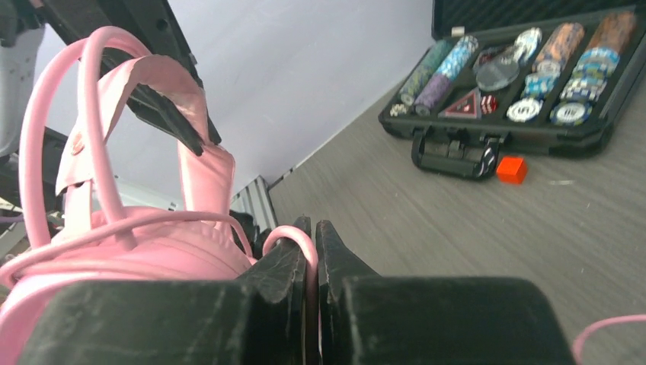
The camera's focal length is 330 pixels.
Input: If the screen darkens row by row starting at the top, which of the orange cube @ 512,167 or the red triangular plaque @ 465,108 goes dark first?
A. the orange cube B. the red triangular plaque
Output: B
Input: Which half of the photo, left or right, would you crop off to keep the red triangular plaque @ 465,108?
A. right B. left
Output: B
